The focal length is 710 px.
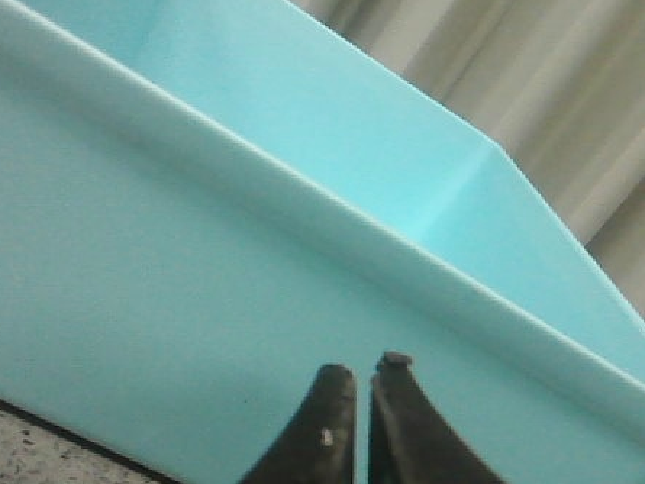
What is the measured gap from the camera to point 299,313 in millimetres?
180

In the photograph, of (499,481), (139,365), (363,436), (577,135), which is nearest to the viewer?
(499,481)

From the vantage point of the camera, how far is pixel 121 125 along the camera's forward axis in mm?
161

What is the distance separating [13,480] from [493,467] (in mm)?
126

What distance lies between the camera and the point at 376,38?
63.9 centimetres

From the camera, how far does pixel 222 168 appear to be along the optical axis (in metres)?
0.164

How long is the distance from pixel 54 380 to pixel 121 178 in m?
0.062

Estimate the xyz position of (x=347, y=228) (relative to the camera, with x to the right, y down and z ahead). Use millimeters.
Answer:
(6, -3, 169)

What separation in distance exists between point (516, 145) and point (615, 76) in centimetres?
10.6

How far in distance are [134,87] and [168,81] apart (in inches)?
12.29

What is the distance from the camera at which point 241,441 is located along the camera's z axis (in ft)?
0.653

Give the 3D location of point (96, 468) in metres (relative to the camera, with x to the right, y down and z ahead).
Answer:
(-0.062, 0.062, 0.201)

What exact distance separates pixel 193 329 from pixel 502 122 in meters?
0.539

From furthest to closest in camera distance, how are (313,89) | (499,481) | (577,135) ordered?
(577,135)
(313,89)
(499,481)

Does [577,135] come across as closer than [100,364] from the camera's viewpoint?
No

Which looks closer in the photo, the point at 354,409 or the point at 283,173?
the point at 354,409

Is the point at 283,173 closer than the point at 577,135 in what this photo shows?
Yes

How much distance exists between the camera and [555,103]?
2.156 feet

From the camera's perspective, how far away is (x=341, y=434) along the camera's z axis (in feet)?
0.285

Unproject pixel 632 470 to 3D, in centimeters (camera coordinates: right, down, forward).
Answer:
(8.8, 6.4, 19.8)

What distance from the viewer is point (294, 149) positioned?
47.0 cm

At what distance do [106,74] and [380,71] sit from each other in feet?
1.034

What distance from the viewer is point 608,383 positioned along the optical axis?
0.609 ft
